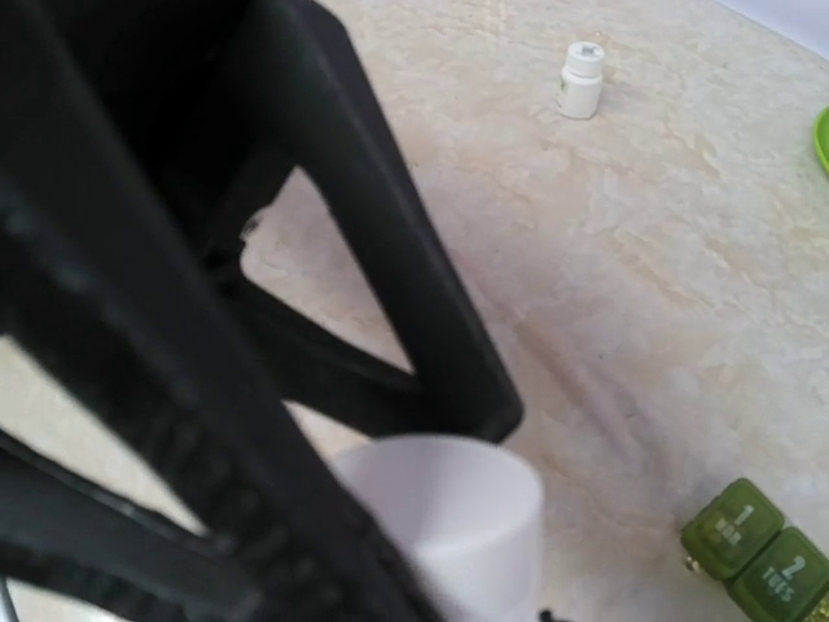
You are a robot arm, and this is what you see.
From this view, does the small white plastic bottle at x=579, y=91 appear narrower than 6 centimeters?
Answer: Yes.
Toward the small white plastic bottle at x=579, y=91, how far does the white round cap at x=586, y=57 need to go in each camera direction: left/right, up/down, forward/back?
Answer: Left 0.1 centimeters, then down 1.9 centimeters, then forward 1.6 centimeters.
